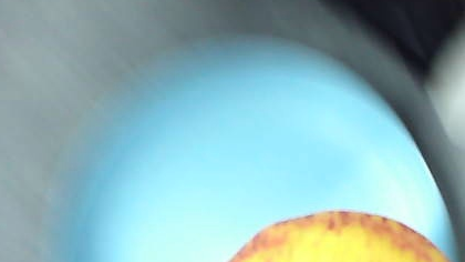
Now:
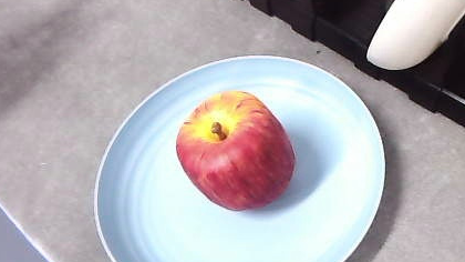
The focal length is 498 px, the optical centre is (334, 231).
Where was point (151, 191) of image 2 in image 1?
[130, 257]
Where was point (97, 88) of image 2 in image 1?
[52, 81]
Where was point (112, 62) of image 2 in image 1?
[69, 40]
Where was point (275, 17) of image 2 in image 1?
out of view
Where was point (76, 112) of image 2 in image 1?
[26, 119]
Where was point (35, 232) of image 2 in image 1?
out of view
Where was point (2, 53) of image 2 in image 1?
out of view
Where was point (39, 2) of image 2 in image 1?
out of view
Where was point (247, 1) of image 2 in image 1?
out of view
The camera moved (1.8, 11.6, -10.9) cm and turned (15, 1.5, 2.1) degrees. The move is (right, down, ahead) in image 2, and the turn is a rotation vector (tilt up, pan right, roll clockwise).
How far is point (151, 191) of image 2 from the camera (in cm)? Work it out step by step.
Match in image 1: (130, 257)
Lens distortion: small
Without the rotation = (130, 257) rotated by (-15, -1.5, -2.1) degrees = (107, 402)
Disparity in y = 402 − 191 = 211 px
Pixels from centre = 402 − 231 = 171 px
Depth = (focal length × move down − pixels from centre × move ahead) ÷ disparity = (498 × 11.6 − 171 × (-10.9)) ÷ 211 = (5776.8 − (-1863.9)) ÷ 211 = 7640.7 ÷ 211 = 36.2 cm
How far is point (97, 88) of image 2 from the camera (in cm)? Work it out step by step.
Match in image 1: (52, 81)
Lens distortion: small
Without the rotation = (52, 81) rotated by (-15, -1.5, -2.1) degrees = (43, 225)
Disparity in y = 225 − 88 = 137 px
Pixels from centre = 225 − 231 = -6 px
Depth = (focal length × move down − pixels from centre × move ahead) ÷ disparity = (498 × 11.6 − (-6) × (-10.9)) ÷ 137 = (5776.8 − 65.4) ÷ 137 = 5711.4 ÷ 137 = 41.7 cm
